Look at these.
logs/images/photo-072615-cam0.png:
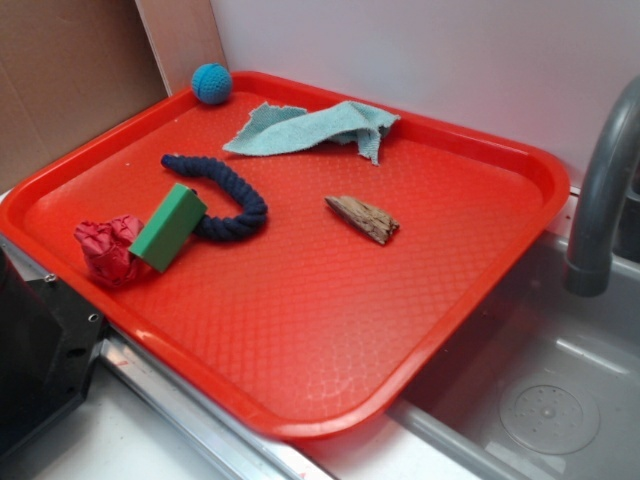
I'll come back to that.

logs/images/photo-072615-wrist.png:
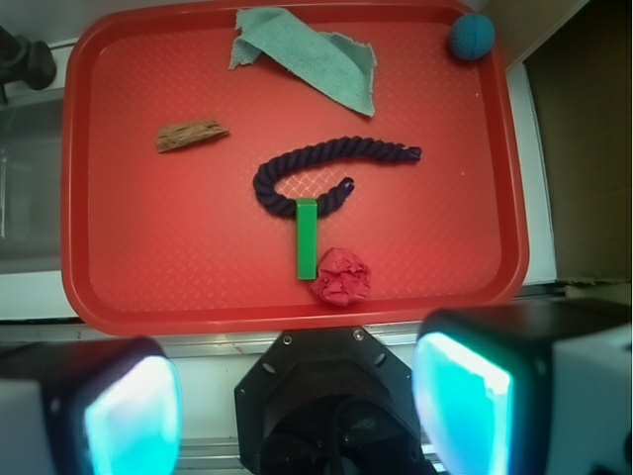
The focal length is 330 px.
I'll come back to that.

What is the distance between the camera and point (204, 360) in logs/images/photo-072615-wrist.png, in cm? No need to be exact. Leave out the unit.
28
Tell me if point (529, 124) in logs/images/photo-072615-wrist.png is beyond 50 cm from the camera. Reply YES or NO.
NO
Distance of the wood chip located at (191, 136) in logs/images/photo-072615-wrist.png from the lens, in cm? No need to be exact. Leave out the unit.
28
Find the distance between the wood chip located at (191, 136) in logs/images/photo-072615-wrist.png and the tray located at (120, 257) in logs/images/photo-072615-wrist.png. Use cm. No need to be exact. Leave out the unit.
12
